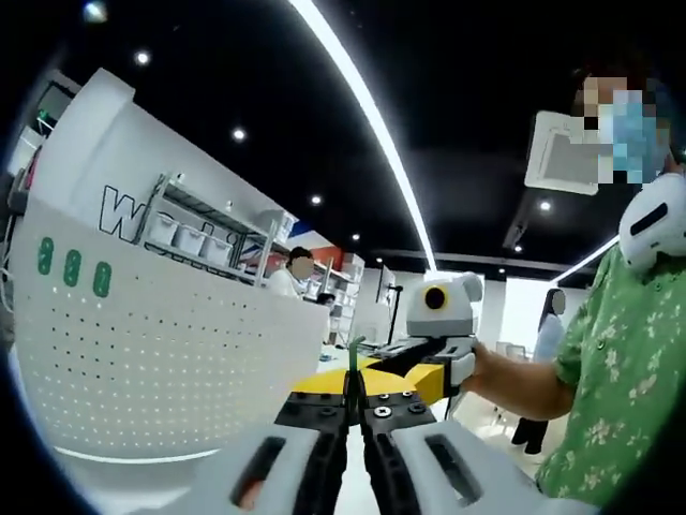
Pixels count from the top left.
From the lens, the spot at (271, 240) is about 2.66 metres away.
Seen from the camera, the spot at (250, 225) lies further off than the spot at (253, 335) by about 2.09 metres.
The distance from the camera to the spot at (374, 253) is 5.75 metres.
